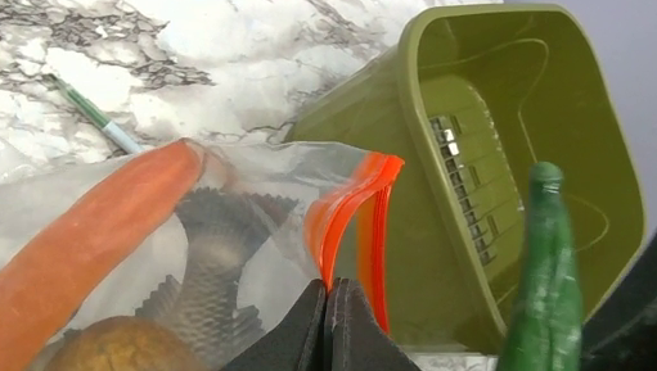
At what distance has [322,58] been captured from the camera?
1.846ft

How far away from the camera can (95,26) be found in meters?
0.409

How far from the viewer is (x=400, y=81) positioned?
361 mm

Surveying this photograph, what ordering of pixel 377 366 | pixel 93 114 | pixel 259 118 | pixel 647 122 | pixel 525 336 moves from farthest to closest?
pixel 647 122
pixel 259 118
pixel 93 114
pixel 525 336
pixel 377 366

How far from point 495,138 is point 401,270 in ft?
1.189

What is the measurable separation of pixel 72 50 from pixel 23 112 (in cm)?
5.9

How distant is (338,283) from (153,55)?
13.52 inches

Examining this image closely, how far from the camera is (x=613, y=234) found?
24.01 inches

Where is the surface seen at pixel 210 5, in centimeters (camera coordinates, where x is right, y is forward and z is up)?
(-9.9, 48.4, 15.1)

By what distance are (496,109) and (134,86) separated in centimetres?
45.3

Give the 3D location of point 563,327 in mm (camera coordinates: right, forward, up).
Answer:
(69, 157, -42)

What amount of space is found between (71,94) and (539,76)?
506 mm

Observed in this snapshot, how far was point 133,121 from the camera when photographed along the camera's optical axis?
1.338 ft

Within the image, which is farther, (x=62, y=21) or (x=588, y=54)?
(x=588, y=54)

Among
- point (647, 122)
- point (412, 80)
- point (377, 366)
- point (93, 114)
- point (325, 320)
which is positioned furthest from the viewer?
point (647, 122)

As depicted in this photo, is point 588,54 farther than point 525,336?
Yes

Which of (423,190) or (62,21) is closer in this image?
(423,190)

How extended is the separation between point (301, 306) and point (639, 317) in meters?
0.144

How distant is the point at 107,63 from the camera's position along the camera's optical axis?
1.336 feet

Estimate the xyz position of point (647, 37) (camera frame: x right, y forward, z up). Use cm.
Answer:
(45.3, 77.6, 21.0)

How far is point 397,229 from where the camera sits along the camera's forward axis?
1.294 ft

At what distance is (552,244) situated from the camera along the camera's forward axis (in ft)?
0.545

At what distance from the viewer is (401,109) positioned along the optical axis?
367 millimetres
